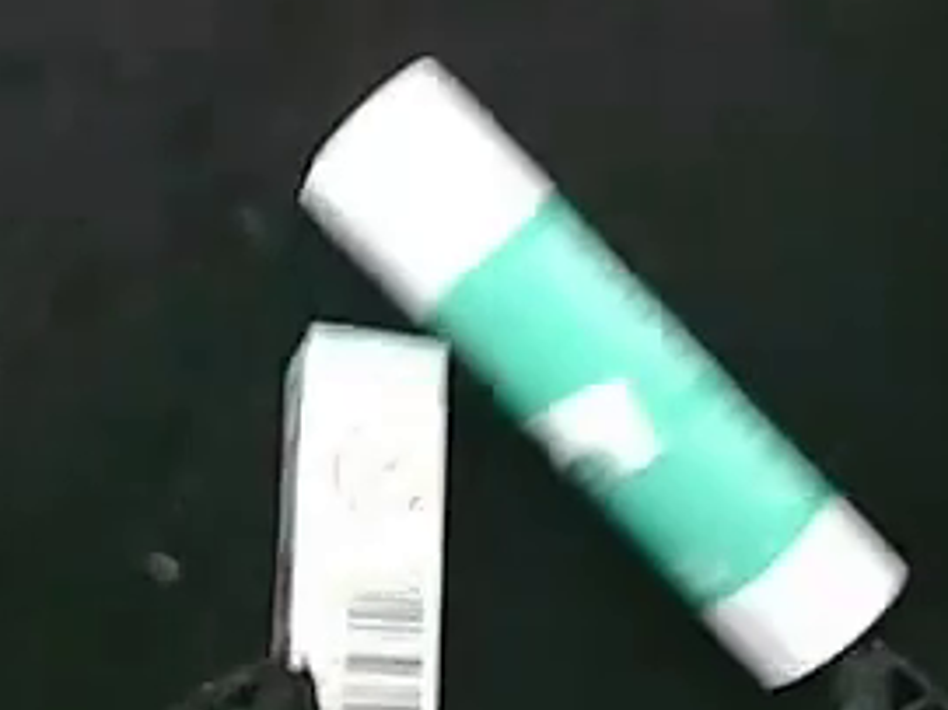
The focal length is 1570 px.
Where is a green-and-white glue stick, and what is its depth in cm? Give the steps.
Pixel: (599, 375)
Opposite edges: (351, 113), (855, 638)
Span in pixels = sqrt((855 - 351)**2 + (638 - 113)**2) = 728 px
True span ~ 8.0 cm
Depth = focal length * true span / span in pixels = 1570 * 8.0 / 728 = 17.3 cm
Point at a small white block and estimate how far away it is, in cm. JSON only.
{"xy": [362, 606], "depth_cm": 16.2}
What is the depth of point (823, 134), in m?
0.20
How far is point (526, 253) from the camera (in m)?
0.17
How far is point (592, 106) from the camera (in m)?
0.20
